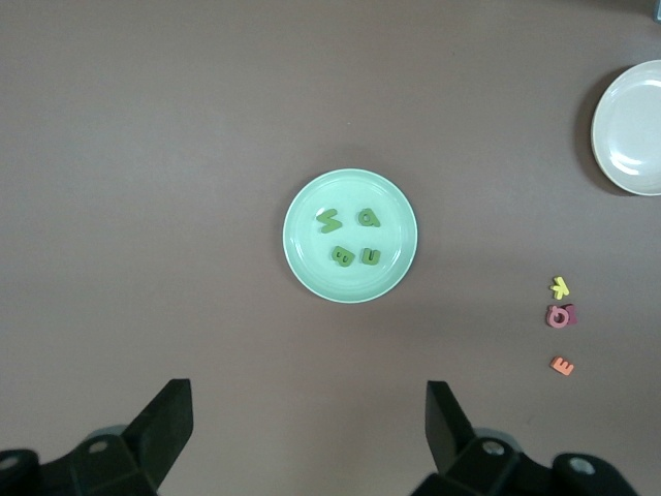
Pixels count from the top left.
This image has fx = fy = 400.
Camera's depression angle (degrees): 83°
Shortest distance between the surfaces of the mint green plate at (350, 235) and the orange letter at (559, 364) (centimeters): 29.6 cm
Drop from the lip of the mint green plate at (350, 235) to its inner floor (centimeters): 2.0 cm
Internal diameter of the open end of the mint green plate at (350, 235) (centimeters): 18.8 cm
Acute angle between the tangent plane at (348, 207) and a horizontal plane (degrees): 1°
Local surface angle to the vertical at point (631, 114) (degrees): 88°
